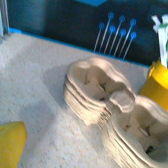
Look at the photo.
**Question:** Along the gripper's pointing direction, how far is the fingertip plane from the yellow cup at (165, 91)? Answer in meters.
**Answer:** About 0.212 meters.

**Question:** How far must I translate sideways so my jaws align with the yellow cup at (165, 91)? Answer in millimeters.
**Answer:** Right: 144 millimeters.

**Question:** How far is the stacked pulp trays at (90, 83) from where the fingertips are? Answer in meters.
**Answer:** About 0.210 meters.

